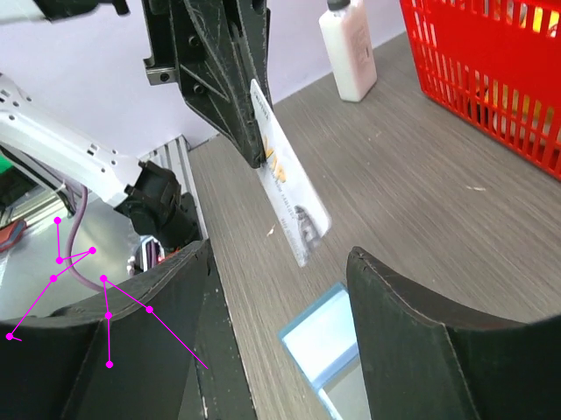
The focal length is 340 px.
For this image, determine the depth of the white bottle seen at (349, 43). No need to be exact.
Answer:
0.56 metres.
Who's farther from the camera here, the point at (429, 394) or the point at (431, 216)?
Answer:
The point at (431, 216).
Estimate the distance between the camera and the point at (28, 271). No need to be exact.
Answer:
0.70 metres.
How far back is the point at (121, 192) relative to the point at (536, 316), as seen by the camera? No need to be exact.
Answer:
0.11 metres.
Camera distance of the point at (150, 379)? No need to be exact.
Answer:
0.09 metres.
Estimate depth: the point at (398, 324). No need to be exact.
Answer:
0.08 metres.
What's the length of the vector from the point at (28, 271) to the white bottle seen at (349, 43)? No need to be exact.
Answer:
0.76 metres.
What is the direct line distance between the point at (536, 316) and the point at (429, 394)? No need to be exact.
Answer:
0.36 metres.
